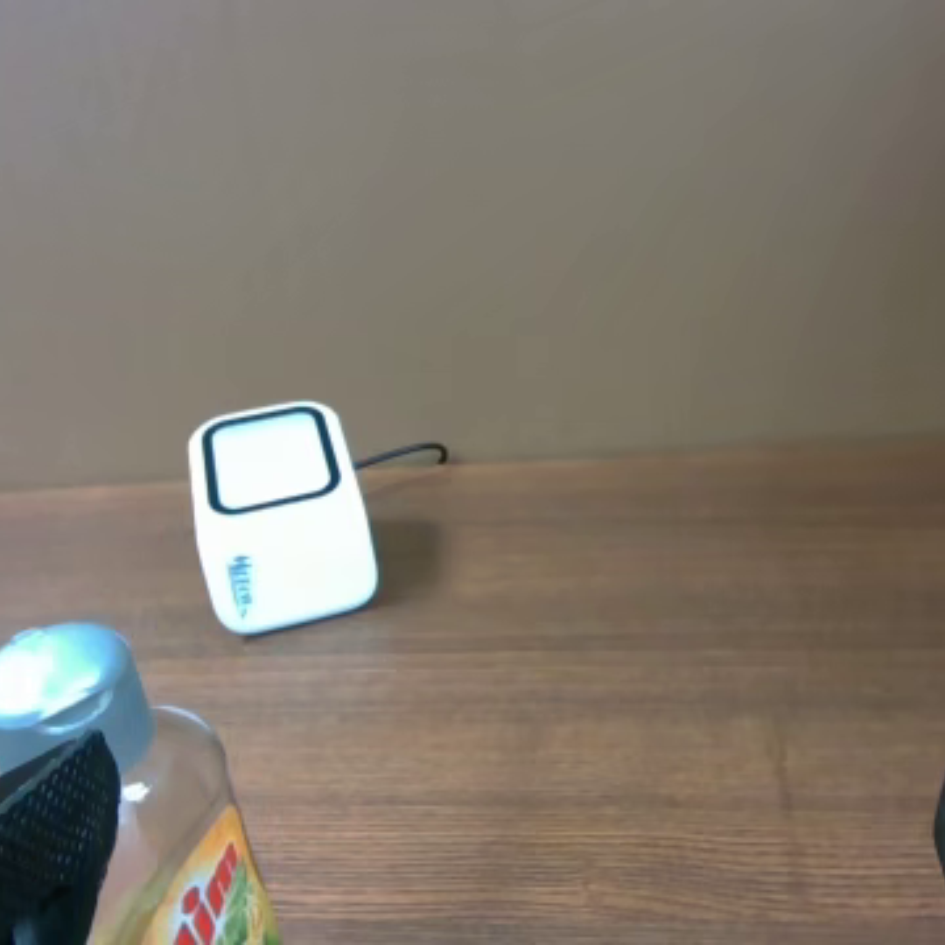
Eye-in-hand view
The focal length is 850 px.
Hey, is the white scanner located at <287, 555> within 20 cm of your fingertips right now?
No.
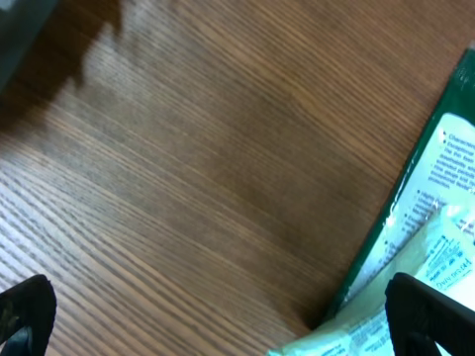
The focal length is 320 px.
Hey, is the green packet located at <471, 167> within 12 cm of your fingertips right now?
No.
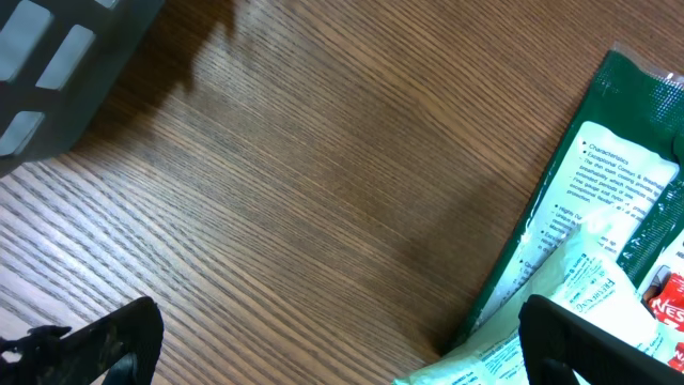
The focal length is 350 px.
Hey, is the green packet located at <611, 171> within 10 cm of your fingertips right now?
No.
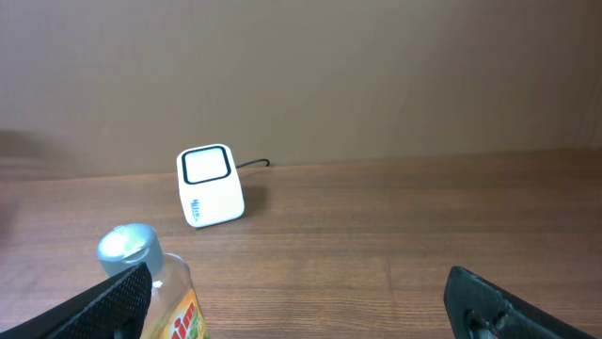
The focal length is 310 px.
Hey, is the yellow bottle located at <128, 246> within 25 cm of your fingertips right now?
Yes.
